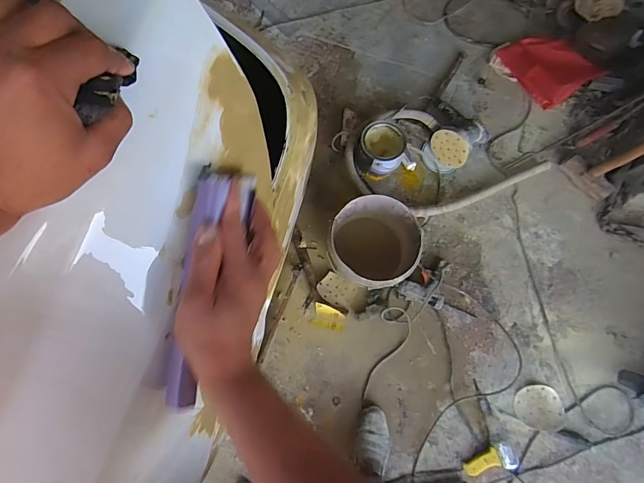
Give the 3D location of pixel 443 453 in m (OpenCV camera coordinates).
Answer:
(0.357, 0.630, 1.265)

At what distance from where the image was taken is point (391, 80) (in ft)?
5.140

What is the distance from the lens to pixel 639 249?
1.453 metres

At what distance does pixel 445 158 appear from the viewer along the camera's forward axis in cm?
144.0

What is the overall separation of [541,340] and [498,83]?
3.149 feet

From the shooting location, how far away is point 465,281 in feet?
4.549

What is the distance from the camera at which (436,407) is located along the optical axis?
1.297 meters

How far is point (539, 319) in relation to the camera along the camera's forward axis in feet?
4.523

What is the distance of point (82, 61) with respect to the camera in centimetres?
23.1

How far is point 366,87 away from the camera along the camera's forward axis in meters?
1.539

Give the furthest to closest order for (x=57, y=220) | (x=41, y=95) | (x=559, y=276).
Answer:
(x=559, y=276)
(x=57, y=220)
(x=41, y=95)

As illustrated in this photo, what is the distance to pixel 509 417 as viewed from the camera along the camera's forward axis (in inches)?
50.57

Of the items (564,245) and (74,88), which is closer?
(74,88)

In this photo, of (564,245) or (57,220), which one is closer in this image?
(57,220)

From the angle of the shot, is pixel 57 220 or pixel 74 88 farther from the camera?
pixel 57 220

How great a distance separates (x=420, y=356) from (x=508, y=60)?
47.51 inches

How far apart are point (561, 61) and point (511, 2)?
0.419 meters

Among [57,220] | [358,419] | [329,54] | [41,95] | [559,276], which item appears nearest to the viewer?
[41,95]

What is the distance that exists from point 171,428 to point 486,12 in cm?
186.6

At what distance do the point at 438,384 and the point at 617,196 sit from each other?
91.2cm

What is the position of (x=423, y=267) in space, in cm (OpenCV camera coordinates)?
(33.6, 8.4, 138.0)

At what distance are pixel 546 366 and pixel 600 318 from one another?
0.252m

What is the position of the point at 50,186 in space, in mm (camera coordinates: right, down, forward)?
(-181, -37, 246)
